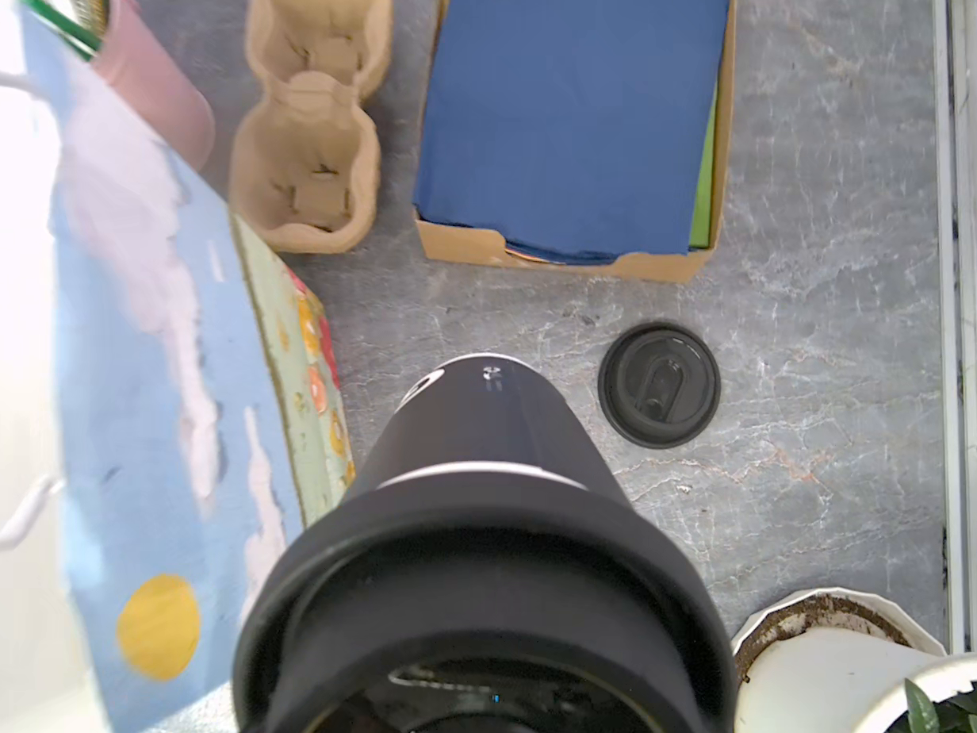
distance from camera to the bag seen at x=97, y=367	15.9 centimeters
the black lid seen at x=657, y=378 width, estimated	8.5 centimeters
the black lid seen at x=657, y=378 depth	39.2 centimeters
